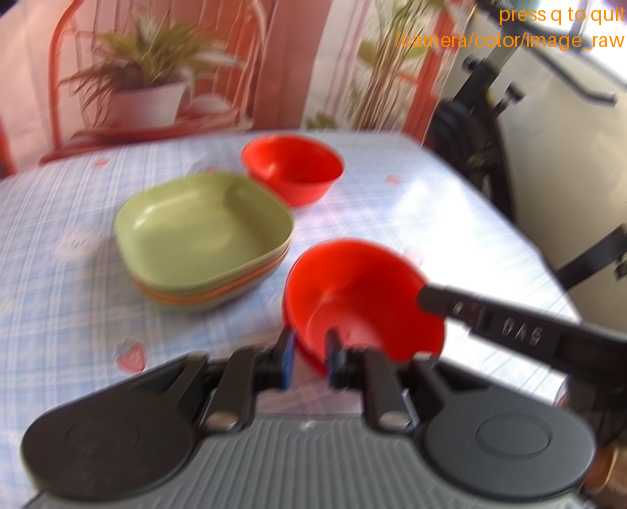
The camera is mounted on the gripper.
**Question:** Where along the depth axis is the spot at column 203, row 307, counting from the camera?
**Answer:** About 0.208 metres

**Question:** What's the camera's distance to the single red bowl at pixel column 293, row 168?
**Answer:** About 0.369 metres

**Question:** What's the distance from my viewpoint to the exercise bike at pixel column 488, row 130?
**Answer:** About 0.650 metres

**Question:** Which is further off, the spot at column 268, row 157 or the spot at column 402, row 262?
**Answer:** The spot at column 268, row 157

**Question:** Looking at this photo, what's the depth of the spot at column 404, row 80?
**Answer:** About 0.585 metres

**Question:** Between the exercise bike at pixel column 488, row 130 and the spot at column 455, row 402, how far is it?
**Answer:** About 0.867 metres

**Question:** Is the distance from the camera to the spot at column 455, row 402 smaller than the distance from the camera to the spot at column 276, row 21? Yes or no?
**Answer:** Yes

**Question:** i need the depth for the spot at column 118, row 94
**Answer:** About 0.380 metres

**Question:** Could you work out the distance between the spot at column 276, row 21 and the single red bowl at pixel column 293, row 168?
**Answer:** About 0.326 metres

